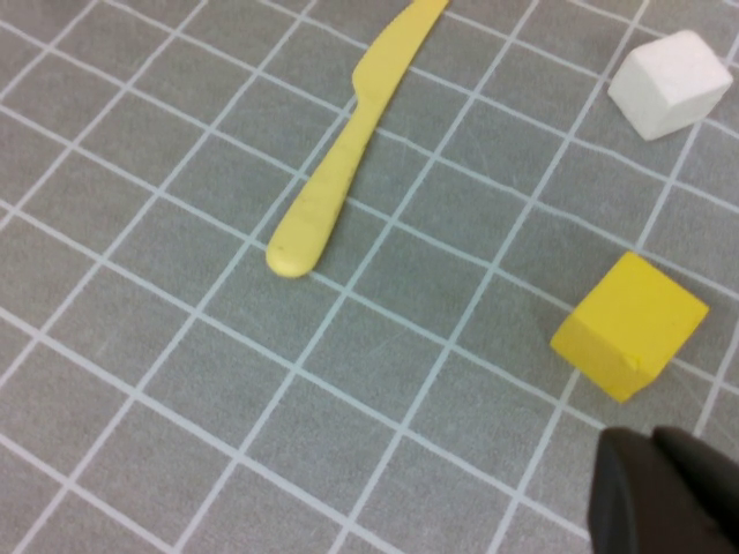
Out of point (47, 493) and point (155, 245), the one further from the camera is point (155, 245).
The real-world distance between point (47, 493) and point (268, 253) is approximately twelve centimetres.
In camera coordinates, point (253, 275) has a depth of twenty-eight centimetres.
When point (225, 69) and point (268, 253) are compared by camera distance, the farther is point (225, 69).
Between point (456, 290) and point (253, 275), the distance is eight centimetres.
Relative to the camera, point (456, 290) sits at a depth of twenty-eight centimetres.
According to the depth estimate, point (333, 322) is twenty-eight centimetres from the camera.
